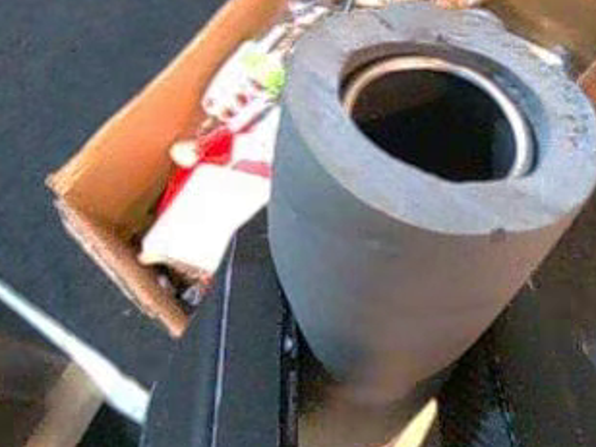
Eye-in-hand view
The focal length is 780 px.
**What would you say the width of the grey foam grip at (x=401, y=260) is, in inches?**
1.0 in

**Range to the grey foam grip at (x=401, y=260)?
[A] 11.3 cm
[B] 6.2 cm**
B

